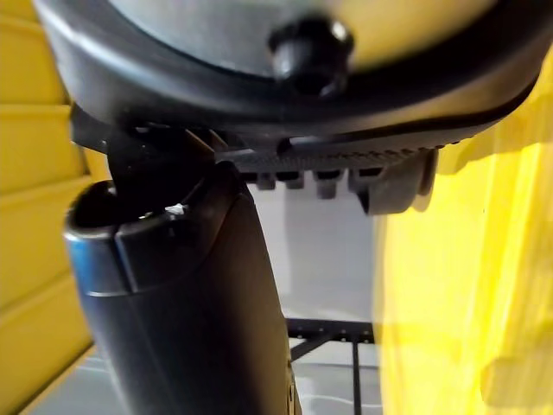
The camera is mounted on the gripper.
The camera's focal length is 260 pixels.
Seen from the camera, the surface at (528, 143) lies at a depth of 8.3 cm.
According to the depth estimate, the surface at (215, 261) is 6.0 cm from the camera.
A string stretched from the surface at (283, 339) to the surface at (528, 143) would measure 10.5 cm.
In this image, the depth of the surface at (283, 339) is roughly 9.5 cm.
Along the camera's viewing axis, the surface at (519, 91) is 6.1 cm out.
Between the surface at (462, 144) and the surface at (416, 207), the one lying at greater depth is the surface at (416, 207).
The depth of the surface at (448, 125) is 6.4 cm.
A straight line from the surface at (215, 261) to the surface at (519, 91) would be 8.1 cm long.
